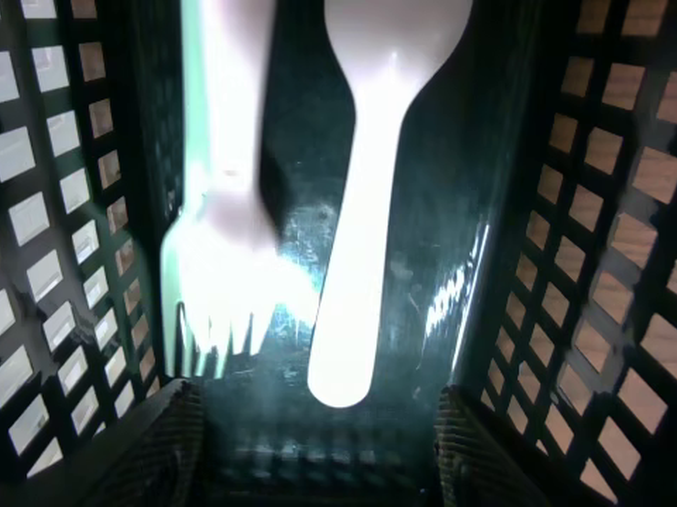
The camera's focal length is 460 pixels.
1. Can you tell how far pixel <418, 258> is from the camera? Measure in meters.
0.144 m
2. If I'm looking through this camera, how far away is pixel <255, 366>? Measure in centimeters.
16.3 cm
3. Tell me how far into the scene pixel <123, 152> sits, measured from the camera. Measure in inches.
4.6 in
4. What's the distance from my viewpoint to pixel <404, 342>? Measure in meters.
0.158 m
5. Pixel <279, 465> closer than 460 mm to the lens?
yes
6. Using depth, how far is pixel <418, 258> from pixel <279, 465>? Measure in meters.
0.107 m
